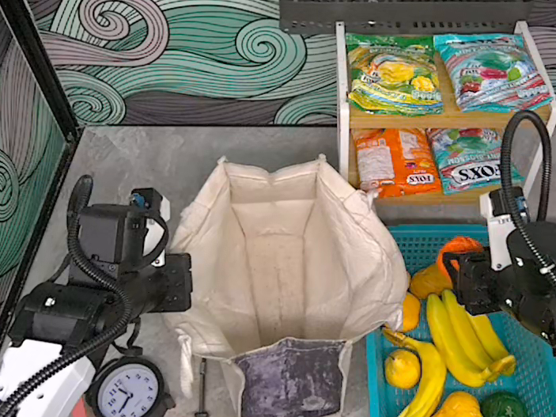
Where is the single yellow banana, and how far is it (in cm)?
(433, 377), 83.2 cm
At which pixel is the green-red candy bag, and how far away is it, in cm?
(487, 72), 78.9 cm
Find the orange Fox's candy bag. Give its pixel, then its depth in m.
(395, 163), 0.925 m
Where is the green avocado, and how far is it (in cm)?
(504, 414), 80.0 cm
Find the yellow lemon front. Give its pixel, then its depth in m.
(402, 369), 0.845 m
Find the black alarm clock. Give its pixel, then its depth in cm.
(127, 395), 84.4 cm
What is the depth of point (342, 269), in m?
0.866
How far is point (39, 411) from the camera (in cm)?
45.2
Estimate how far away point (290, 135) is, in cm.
123.5
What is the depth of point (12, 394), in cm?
44.7
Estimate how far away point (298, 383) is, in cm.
73.7
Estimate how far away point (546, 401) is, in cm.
79.1
